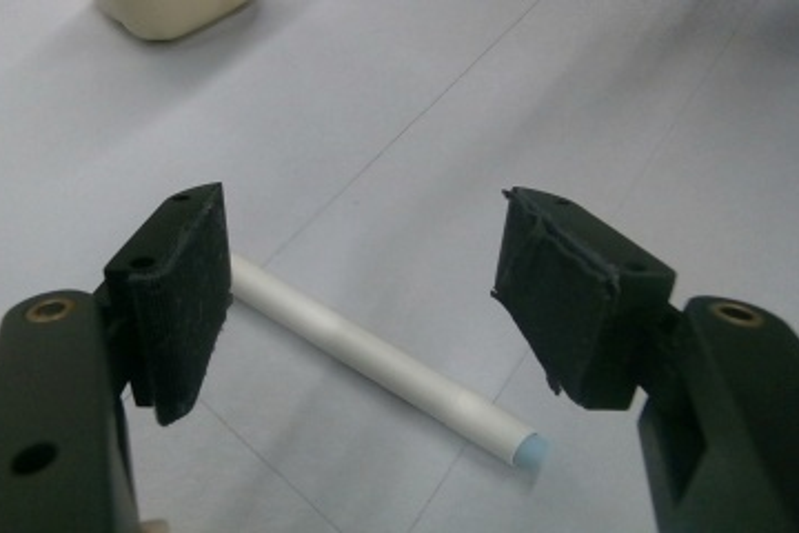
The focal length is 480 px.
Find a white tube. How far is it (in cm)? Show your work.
Position in the image: (387, 365)
Edges: (374, 379), (393, 347)
Apparent span = √((393 − 374)² + (379 − 347)²) = 37 px
Actual span ≈ 1.2 cm
Distance = focal length × actual span / apparent span = 480 × 1.2 / 37 = 15.6 cm
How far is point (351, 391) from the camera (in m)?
0.155
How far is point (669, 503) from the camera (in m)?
0.066
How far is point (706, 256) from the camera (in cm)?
17.8
